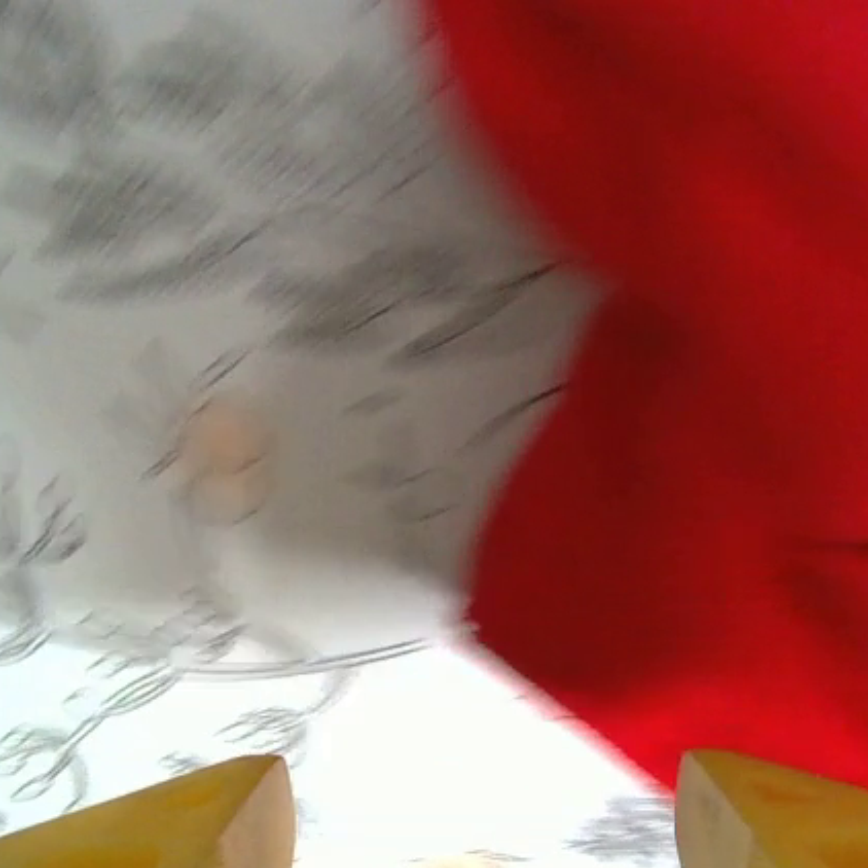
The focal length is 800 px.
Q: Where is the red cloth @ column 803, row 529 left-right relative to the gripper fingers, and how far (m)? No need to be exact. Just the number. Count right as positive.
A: 0.05
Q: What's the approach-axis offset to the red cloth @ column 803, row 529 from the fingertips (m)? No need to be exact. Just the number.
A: 0.03
